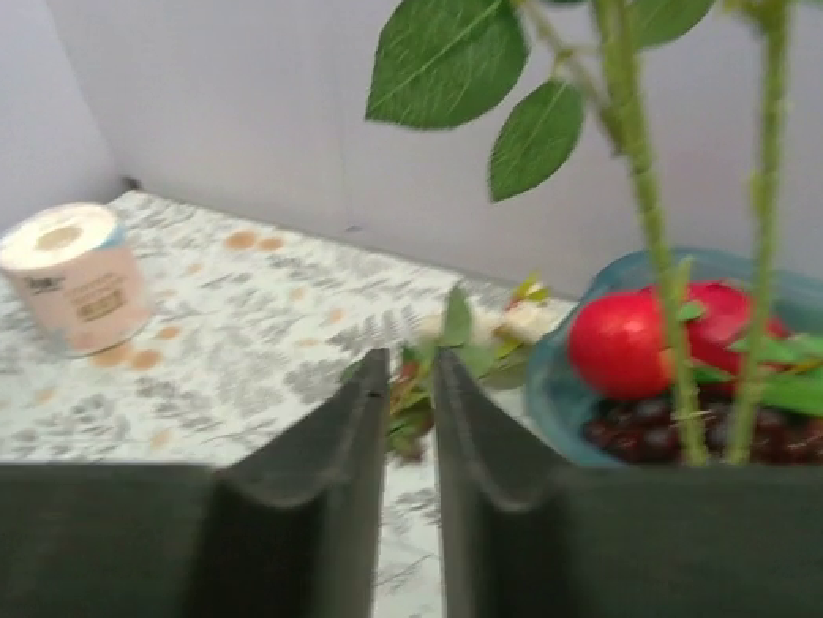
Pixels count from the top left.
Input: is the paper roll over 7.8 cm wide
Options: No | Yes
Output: Yes
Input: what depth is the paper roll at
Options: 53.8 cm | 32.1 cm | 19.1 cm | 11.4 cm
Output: 53.8 cm
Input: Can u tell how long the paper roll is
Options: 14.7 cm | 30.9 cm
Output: 14.7 cm
